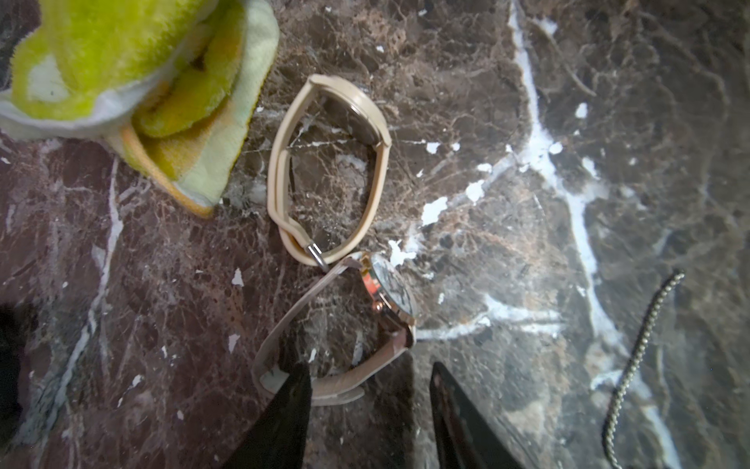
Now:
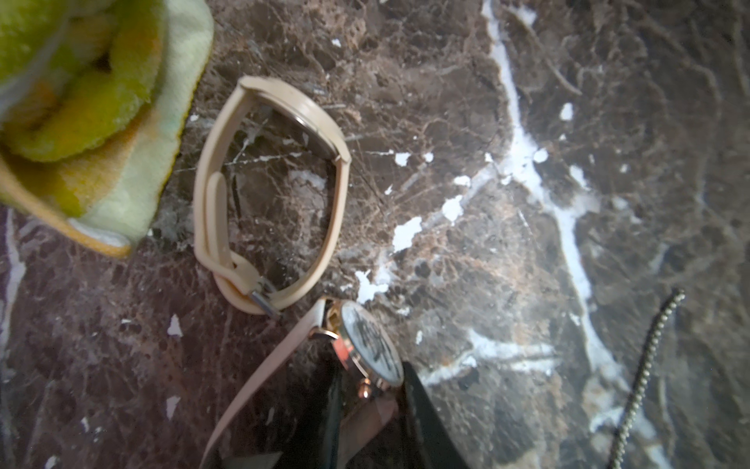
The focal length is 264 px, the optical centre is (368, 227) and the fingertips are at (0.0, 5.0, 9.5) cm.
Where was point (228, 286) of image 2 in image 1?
[289, 239]
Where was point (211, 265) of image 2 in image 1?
[278, 220]
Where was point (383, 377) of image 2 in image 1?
[402, 309]
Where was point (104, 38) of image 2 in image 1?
[202, 43]
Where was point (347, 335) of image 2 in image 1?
[375, 277]
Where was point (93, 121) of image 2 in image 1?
[191, 107]
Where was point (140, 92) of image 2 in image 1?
[225, 86]
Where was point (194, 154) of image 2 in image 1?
[258, 138]
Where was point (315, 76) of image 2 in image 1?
[361, 76]
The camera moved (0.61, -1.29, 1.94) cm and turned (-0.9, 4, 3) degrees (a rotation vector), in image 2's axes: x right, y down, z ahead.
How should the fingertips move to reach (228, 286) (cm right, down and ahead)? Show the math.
Match in image 1: (289, 239)
Lens distortion: small
Without the rotation = (289, 239) rotated by (0.9, -4, -3) degrees = (269, 240)
Disparity in y = 240 - 286 = -46 px
Pixels from centre = 240 - 227 = 13 px
Depth = (focal length * move down - pixels from centre * move ahead) / disparity = (264 * (-1.29) - 13 * 1.94) / (-46) = (-340.56 - 25.22) / (-46) = -365.78 / (-46) = 8.0 cm
Right of the camera = (x - centre x) * depth / focal length = (228 - 368) * 8.0 / 264 = -4.2 cm
Down from the camera = (y - centre y) * depth / focal length = (286 - 227) * 8.0 / 264 = 1.8 cm
Offset = (right, down, depth) - fingertips = (-4.2, 1.8, 8.0) - (0.0, 5.0, 9.5) = (-4.2, -3.2, -1.5) cm
Between the fingers? no
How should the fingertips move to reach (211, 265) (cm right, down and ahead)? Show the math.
Match in image 1: (278, 220)
Lens distortion: small
Without the rotation = (278, 220) rotated by (0.9, -4, -3) degrees = (256, 221)
Disparity in x = 256 - 211 = 45 px
Pixels from centre = 256 - 368 = -112 px
Depth = (focal length * move right - pixels from centre * move ahead) / disparity = (264 * 0.61 - (-112) * 1.94) / 45 = (161.04 - (-217.28)) / 45 = 378.32 / 45 = 8.4 cm
Right of the camera = (x - centre x) * depth / focal length = (211 - 368) * 8.4 / 264 = -5.0 cm
Down from the camera = (y - centre y) * depth / focal length = (265 - 227) * 8.4 / 264 = 1.2 cm
Offset = (right, down, depth) - fingertips = (-5.0, 1.2, 8.4) - (0.0, 5.0, 9.5) = (-5.0, -3.8, -1.1) cm
Between the fingers? no
